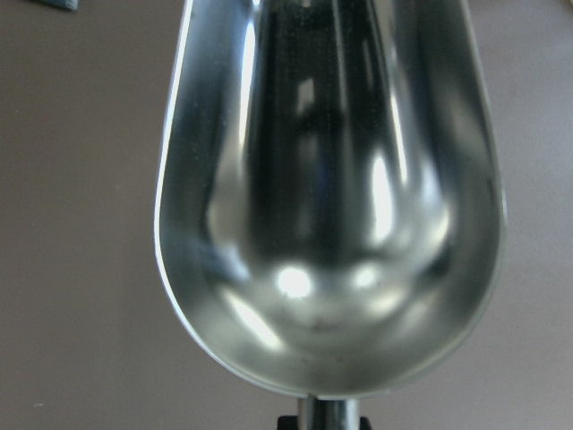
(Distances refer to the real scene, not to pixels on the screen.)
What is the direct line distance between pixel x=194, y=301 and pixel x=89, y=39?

They're about 22.6 cm apart.

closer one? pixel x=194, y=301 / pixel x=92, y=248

Pixel x=194, y=301.

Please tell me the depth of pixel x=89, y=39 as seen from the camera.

27.4 cm, roughly.

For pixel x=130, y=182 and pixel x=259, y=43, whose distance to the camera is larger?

Pixel x=130, y=182 sits farther back.

